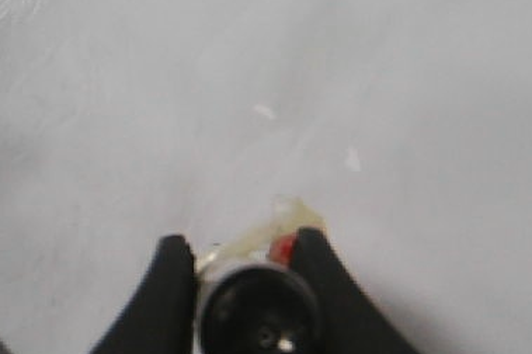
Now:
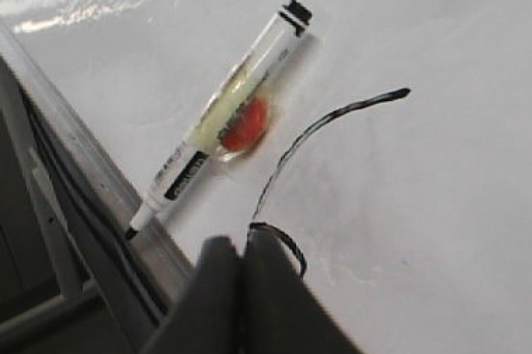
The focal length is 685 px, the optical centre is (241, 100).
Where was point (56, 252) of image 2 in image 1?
hidden
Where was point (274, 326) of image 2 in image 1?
on the gripper
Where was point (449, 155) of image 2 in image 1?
hidden
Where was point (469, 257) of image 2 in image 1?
out of view
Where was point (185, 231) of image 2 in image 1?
out of view
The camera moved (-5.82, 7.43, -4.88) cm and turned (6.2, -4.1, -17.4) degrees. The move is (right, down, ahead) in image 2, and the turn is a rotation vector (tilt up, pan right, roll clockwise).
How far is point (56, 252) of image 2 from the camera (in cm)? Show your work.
In image 1: hidden, so can't triangulate
Depth by eye ≈ 126.4 cm
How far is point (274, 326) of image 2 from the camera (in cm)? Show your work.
In image 1: it moves with the camera, so can't triangulate
Depth by eye ≈ 8.2 cm
